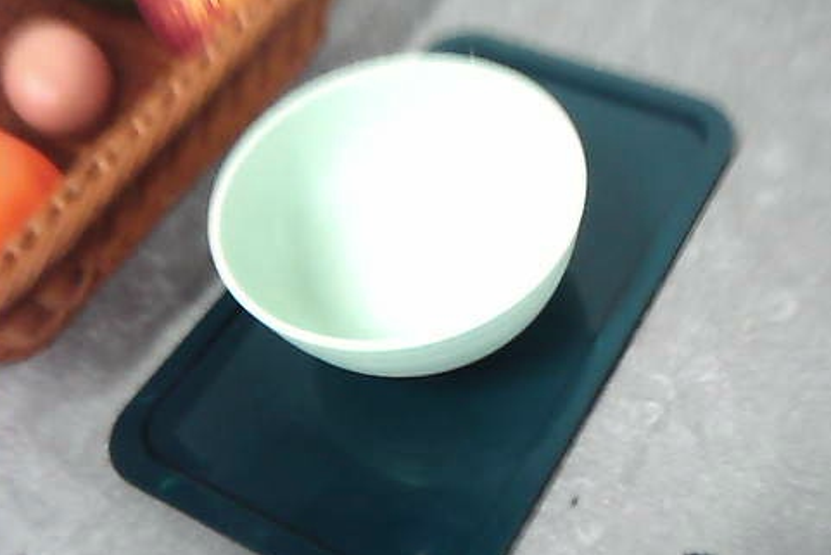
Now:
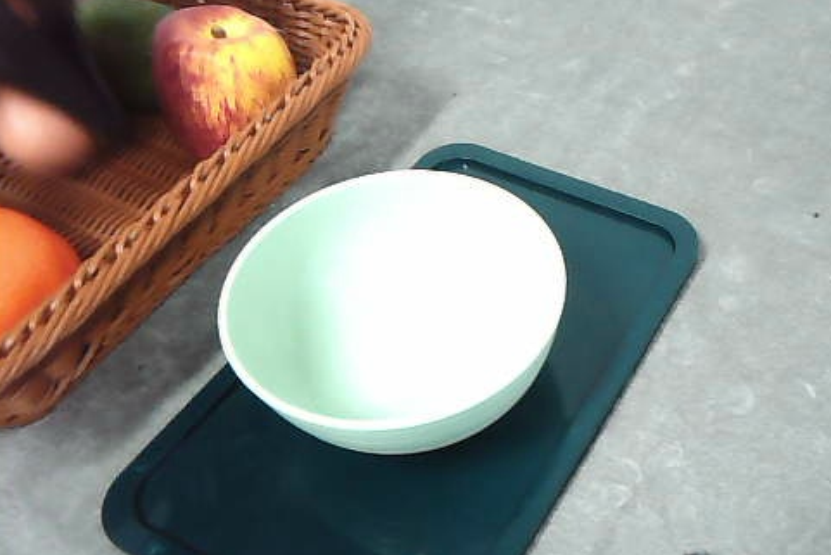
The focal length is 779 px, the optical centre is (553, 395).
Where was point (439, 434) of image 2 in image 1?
[454, 354]
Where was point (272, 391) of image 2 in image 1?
[273, 313]
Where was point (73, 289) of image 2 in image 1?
[57, 210]
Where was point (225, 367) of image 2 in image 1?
[225, 290]
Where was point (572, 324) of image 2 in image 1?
[595, 228]
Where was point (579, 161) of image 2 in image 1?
[598, 47]
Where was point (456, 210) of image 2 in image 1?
[463, 104]
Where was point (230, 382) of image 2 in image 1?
[233, 307]
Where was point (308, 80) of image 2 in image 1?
out of view
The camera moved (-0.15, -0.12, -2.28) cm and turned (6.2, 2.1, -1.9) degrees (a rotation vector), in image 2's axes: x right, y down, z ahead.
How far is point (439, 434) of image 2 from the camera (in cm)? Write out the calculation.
Same point in image 1: (454, 354)
Lens distortion: small
Corrected for the turn = (454, 354) rotated by (-6.2, -2.1, 1.9) degrees = (425, 435)
Disparity in x = 425 − 439 = -14 px
Pixels from centre = 425 − 553 = -128 px
Depth = (focal length × move right − pixels from centre × move ahead) ÷ disparity = (779 × (-0.15) − (-128) × (-2.28)) ÷ (-14) = (-116.85 − 291.84) ÷ (-14) = -408.69 ÷ (-14) = 29.2 cm
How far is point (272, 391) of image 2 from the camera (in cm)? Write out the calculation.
Same point in image 1: (273, 313)
Lens distortion: small
Corrected for the turn = (273, 313) rotated by (-6.2, -2.1, 1.9) degrees = (244, 387)
Disparity in x = 244 − 272 = -28 px
Pixels from centre = 244 − 553 = -309 px
Depth = (focal length × move right − pixels from centre × move ahead) ÷ disparity = (779 × (-0.15) − (-309) × (-2.28)) ÷ (-28) = (-116.85 − 704.52) ÷ (-28) = -821.37 ÷ (-28) = 29.3 cm
